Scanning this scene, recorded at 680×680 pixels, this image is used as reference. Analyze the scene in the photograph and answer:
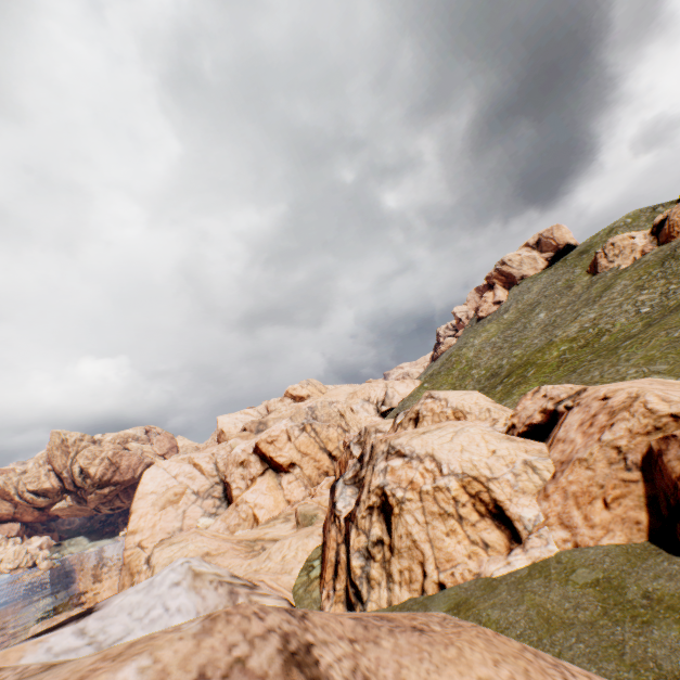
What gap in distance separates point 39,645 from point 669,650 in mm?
11164

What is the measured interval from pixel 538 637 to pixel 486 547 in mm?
5058

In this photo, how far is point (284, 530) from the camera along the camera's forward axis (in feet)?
117

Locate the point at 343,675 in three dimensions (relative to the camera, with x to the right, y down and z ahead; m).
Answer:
(0.04, 4.38, 4.55)

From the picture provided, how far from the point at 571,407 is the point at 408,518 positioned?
9.78 metres

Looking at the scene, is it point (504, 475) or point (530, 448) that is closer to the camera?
point (504, 475)

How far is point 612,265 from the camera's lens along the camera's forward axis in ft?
227

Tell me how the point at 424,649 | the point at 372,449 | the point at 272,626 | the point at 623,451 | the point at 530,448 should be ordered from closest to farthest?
the point at 272,626 < the point at 424,649 < the point at 623,451 < the point at 530,448 < the point at 372,449

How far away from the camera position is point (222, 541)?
101ft

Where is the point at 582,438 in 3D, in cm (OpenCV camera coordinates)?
(936, 384, 1338)

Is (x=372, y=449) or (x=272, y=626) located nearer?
(x=272, y=626)

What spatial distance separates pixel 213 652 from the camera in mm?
4171

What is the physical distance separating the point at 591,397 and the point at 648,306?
36.6 m

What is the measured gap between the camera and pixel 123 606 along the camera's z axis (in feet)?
22.5

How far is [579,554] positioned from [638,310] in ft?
144

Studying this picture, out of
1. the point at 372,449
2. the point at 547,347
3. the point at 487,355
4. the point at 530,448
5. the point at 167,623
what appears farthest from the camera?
the point at 487,355

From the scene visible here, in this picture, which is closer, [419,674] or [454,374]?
[419,674]

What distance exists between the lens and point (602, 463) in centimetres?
1152

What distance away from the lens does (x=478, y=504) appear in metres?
14.2

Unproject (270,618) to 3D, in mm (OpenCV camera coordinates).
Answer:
(-990, 3987, 4972)

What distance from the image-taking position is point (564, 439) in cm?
1489

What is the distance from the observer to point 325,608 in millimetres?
16491

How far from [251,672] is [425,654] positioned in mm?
2934
